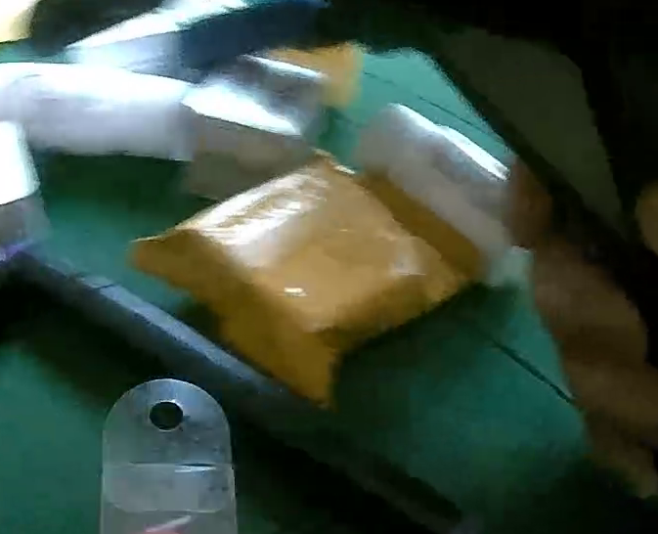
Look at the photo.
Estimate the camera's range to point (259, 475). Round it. Point (259, 475) appears at a camera distance of 14 cm.
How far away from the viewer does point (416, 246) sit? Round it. Measured from the camera, point (416, 246) is 18 cm away.
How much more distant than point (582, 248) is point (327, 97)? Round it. Along the optical axis, point (327, 97) is offset behind point (582, 248) by 14 cm.
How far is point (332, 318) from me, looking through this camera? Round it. Looking through the camera, point (332, 318) is about 15 cm away.
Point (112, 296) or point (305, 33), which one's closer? The nearer to the camera, of point (305, 33) and point (112, 296), is point (112, 296).
